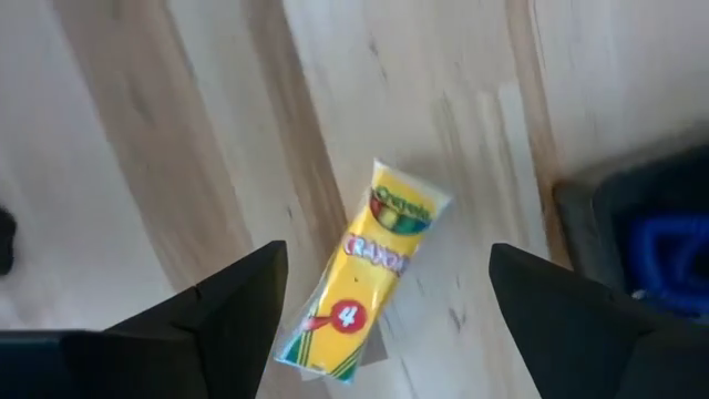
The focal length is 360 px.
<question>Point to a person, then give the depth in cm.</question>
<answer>I don't see the person anywhere in the frame.</answer>
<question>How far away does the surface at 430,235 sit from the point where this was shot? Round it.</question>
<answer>roughly 17 centimetres</answer>
